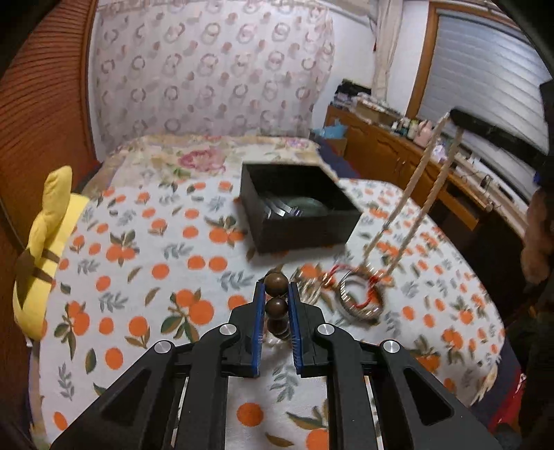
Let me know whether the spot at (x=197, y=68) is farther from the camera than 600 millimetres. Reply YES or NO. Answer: YES.
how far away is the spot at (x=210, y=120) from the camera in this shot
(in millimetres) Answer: Roughly 1756 millimetres.
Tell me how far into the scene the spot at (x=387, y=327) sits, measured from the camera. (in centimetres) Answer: Roughly 19.9 centimetres.
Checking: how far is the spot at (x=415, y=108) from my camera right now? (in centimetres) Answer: Roughly 143.5 centimetres.
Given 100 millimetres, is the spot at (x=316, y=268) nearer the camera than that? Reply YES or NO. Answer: NO.
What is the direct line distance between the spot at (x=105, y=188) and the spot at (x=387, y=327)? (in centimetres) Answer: Roughly 97.9 centimetres.
